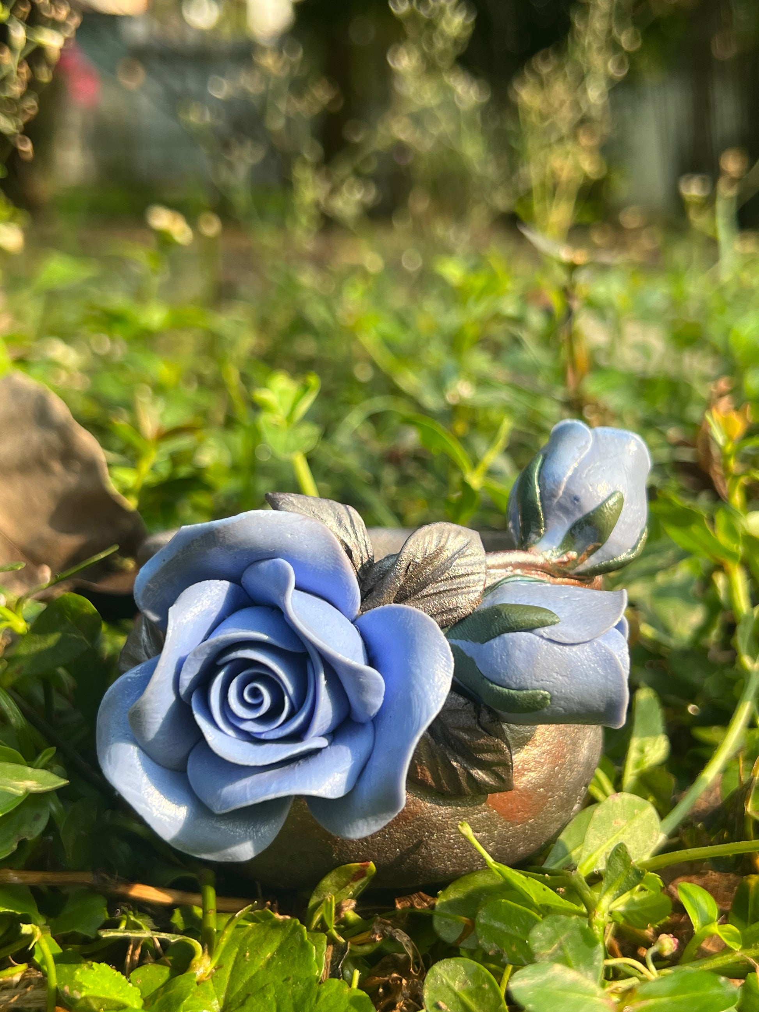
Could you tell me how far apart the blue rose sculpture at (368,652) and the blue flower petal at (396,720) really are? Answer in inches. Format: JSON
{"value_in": 0.5}
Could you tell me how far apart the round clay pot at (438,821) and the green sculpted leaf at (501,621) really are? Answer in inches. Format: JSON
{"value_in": 1.4}
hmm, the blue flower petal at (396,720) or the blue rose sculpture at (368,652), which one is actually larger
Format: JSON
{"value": "blue rose sculpture"}
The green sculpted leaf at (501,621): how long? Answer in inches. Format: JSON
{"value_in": 0.7}
